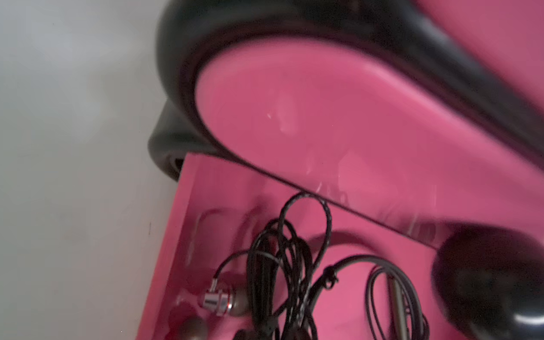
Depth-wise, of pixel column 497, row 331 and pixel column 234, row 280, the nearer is pixel column 497, row 331.
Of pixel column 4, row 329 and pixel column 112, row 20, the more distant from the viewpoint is pixel column 112, row 20.
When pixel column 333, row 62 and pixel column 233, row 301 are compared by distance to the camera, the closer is pixel column 333, row 62.
